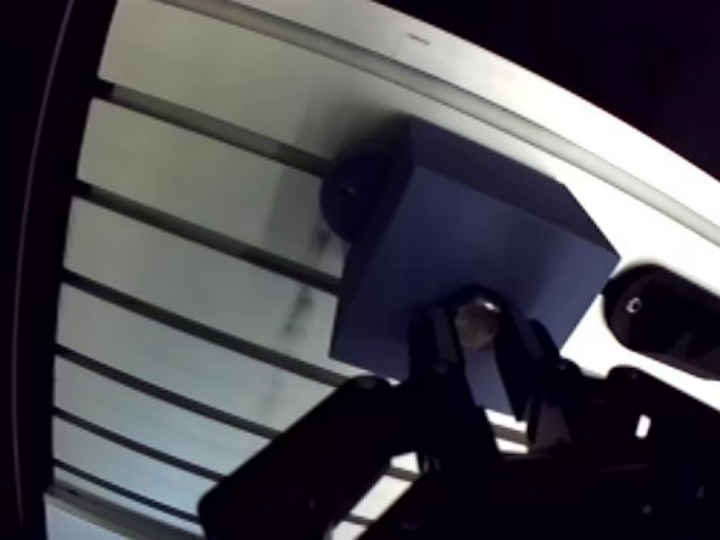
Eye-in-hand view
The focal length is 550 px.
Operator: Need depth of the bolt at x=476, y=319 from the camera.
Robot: approximately 6.7 in
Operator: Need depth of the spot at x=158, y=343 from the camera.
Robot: approximately 10.8 in
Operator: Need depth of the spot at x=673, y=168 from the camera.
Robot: approximately 8.9 in
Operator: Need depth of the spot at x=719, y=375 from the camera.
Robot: approximately 9.1 in
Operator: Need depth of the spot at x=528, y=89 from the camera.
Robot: approximately 8.5 in
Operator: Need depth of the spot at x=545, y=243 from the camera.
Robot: approximately 6.5 in
